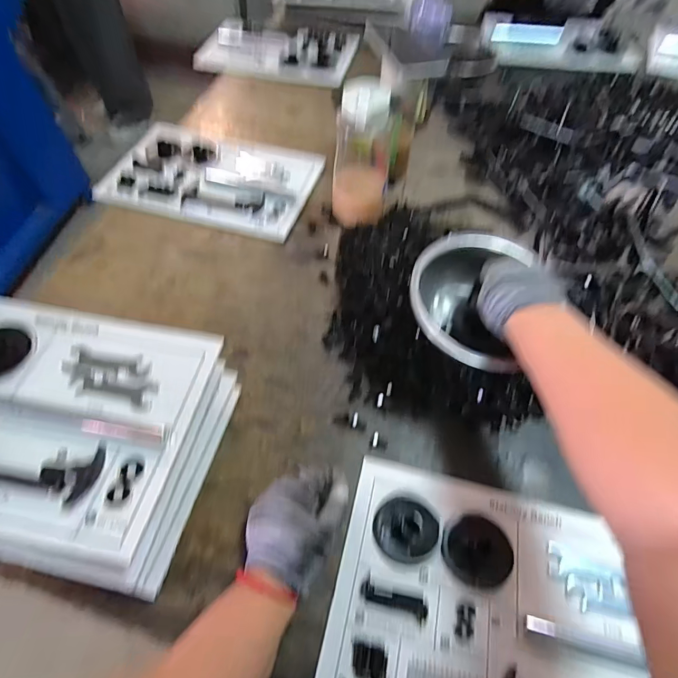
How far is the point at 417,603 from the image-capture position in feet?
1.312

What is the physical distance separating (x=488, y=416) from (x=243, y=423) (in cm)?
30.4

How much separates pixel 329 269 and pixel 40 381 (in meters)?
0.401

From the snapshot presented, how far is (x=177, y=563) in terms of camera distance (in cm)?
42.4

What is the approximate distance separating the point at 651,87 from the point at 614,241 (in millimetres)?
579

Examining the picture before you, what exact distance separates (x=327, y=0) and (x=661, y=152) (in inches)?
36.23

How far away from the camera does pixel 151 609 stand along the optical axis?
398 millimetres

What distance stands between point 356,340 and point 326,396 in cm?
8.7

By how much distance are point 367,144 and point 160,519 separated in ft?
1.998

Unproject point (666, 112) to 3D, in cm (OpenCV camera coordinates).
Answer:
(72.5, -50.3, 88.9)

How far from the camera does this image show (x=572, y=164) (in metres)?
0.738

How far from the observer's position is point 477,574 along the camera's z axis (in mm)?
411

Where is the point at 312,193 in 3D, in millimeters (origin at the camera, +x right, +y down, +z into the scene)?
(-49, -271, 741)

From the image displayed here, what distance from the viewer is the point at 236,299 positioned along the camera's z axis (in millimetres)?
614

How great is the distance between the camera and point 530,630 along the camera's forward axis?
0.394 meters

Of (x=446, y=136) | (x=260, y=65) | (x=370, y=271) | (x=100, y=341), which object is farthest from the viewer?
(x=260, y=65)

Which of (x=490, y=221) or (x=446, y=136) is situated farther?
(x=446, y=136)

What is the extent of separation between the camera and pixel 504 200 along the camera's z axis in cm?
73.0

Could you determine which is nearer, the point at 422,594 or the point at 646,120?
the point at 422,594

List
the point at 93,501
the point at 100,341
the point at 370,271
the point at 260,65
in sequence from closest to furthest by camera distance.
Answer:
1. the point at 93,501
2. the point at 100,341
3. the point at 370,271
4. the point at 260,65

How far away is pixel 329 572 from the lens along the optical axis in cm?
40.9

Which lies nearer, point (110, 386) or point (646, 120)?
point (110, 386)

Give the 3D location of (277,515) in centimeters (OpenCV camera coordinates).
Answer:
(-5.9, 17.1, 38.9)
